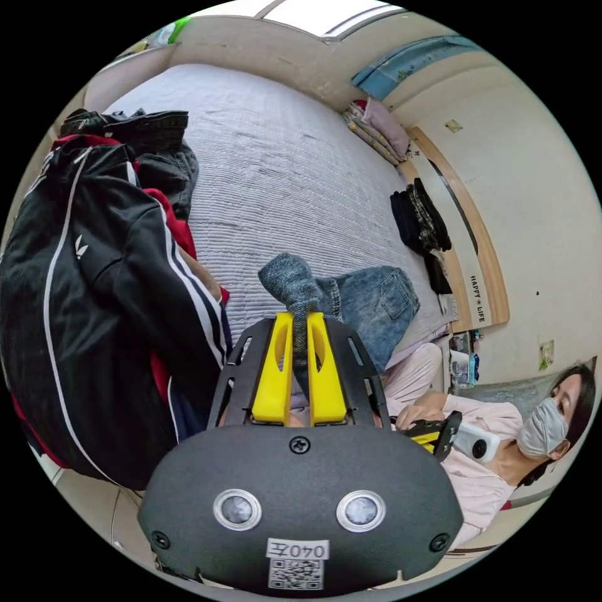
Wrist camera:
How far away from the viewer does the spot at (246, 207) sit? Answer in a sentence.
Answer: The depth at the spot at (246, 207) is 35.3 cm.
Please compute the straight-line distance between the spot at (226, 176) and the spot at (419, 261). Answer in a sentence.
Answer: As the crow flies, the spot at (226, 176) to the spot at (419, 261) is 108.6 cm.
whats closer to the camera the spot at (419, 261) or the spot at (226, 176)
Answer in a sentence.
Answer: Of the spot at (419, 261) and the spot at (226, 176), the one in front from the camera's view is the spot at (226, 176).
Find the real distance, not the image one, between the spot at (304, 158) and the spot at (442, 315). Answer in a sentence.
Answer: The real-world distance between the spot at (304, 158) and the spot at (442, 315) is approximately 123.7 cm.
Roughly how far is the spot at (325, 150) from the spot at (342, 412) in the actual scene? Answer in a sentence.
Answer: The Euclidean distance from the spot at (325, 150) to the spot at (342, 412) measures 97.2 cm.
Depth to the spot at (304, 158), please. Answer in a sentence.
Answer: The distance between the camera and the spot at (304, 158) comes out to 52.6 cm.
